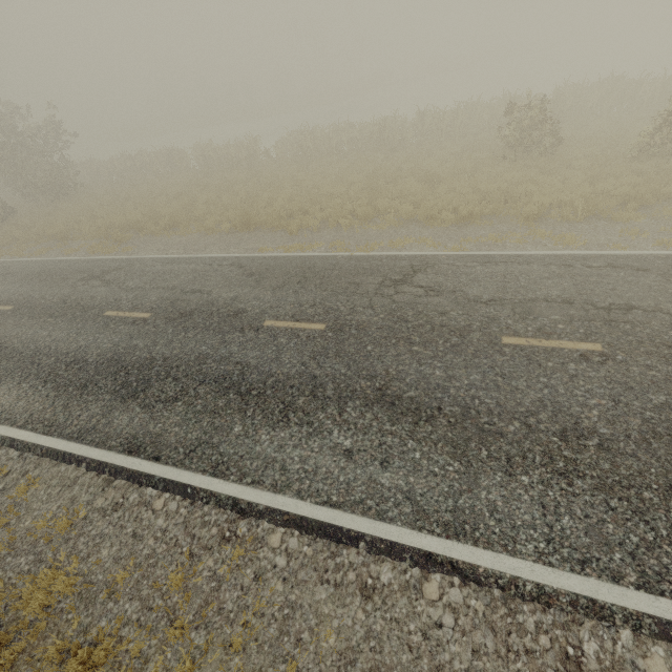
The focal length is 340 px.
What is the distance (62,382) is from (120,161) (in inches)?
1098

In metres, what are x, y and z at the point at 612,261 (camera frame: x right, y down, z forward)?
(6.22, -1.66, 7.55)

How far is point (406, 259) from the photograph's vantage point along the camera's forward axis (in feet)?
30.1

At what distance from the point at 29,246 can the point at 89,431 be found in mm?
16180

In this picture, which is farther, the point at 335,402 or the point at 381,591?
the point at 335,402

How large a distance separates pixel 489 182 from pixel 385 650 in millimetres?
13783

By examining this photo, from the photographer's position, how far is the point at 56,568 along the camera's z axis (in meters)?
4.59

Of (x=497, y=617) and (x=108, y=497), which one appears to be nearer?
(x=497, y=617)

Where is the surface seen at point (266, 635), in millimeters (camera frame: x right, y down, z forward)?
(-764, 3281, 3678)

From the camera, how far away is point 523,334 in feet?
20.1

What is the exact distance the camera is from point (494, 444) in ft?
15.3

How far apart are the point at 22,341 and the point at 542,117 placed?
19.5 metres

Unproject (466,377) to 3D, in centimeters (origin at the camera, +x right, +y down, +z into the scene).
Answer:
(218, 69, 561)

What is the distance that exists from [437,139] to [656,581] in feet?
67.7

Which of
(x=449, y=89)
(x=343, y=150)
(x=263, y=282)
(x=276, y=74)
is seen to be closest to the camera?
(x=263, y=282)

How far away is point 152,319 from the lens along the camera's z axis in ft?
28.6

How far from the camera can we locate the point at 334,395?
5.80 m

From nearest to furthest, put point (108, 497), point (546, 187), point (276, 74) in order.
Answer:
point (108, 497)
point (546, 187)
point (276, 74)

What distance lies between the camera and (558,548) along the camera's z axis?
3701 mm

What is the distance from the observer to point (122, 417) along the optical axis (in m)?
6.31

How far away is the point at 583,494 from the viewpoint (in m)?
4.04

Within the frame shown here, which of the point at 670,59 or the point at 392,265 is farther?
the point at 670,59

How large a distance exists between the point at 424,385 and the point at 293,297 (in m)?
4.21
